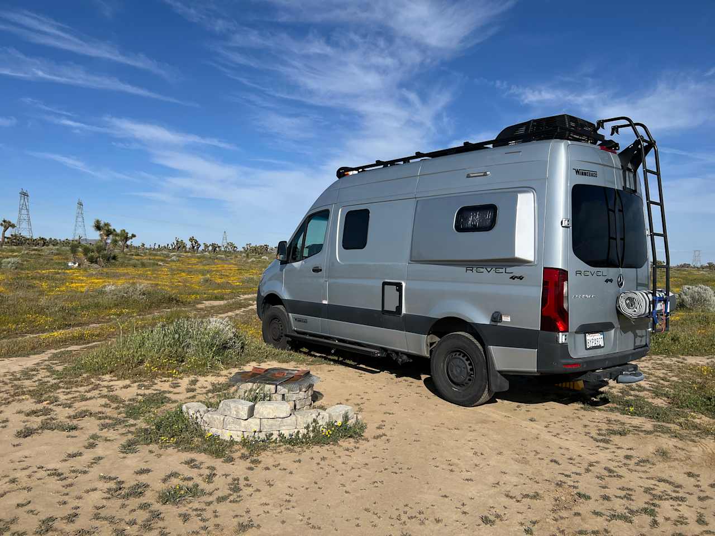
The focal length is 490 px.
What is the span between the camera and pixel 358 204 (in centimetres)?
812

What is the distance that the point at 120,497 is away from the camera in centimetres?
384

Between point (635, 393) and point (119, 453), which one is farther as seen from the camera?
point (635, 393)

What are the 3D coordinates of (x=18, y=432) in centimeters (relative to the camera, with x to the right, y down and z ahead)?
(-357, 173, 519)

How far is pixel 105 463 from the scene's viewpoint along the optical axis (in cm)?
446

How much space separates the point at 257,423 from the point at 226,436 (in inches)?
12.9

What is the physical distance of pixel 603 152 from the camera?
6125 millimetres

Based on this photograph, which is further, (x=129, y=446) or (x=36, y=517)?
(x=129, y=446)

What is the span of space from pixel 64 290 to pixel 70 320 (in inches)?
318

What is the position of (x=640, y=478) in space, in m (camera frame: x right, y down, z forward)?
(2.56, 1.90, 4.45)

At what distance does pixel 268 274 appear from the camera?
1015cm

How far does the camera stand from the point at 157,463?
4.48 meters

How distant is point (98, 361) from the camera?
25.9 feet

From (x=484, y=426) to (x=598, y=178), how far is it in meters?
3.26

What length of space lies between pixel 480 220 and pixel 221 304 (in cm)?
1506

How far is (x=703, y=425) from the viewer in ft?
19.2

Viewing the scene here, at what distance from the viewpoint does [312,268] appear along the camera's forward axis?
8891 millimetres

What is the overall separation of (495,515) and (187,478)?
8.31 ft

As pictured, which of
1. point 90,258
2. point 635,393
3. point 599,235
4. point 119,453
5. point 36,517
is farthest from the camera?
point 90,258

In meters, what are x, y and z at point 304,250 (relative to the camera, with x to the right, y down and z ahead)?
(-0.98, -0.33, 9.18)

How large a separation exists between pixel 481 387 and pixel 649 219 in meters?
2.92

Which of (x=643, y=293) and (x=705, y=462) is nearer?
(x=705, y=462)

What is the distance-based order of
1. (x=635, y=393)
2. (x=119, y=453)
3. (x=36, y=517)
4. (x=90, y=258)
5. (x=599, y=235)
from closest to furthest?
(x=36, y=517) < (x=119, y=453) < (x=599, y=235) < (x=635, y=393) < (x=90, y=258)
